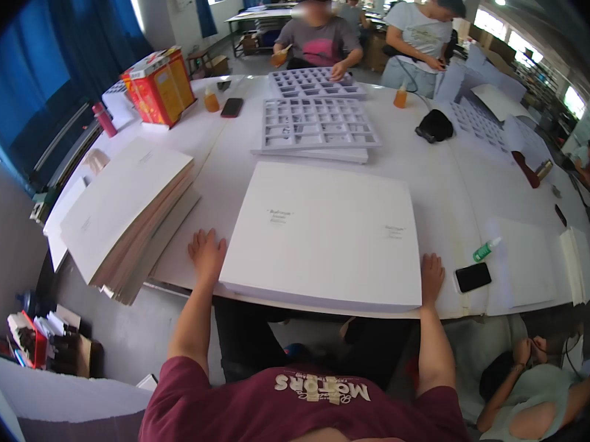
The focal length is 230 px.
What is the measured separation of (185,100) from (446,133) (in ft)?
4.234

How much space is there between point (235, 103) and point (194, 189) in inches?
22.06

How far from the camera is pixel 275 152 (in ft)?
2.428

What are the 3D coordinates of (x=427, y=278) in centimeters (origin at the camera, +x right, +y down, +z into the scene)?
(35.1, 15.0, 51.3)

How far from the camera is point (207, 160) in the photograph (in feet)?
2.660

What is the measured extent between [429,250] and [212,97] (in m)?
1.097

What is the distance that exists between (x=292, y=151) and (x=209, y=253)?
16.59 inches

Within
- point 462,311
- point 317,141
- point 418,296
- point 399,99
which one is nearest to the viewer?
point 418,296

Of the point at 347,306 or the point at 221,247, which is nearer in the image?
the point at 347,306

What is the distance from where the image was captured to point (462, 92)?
153.5 centimetres

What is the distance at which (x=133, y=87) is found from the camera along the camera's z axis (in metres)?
0.741

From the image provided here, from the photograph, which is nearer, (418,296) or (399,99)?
(418,296)

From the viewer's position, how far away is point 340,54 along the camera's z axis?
3.767 feet

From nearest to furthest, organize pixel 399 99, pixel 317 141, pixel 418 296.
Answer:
pixel 418 296 → pixel 317 141 → pixel 399 99

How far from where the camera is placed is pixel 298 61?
1271mm

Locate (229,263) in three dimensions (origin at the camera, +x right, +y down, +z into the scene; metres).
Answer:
(-0.135, 0.088, 0.454)

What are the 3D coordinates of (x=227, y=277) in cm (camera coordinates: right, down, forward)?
(-13.9, 11.5, 44.1)

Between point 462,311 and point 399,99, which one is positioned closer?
point 462,311

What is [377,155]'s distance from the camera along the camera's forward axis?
75.7cm

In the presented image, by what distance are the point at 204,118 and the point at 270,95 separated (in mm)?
336

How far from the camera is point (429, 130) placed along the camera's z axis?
0.854 metres

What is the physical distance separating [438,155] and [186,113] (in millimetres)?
1228

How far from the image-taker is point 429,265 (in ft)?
1.775
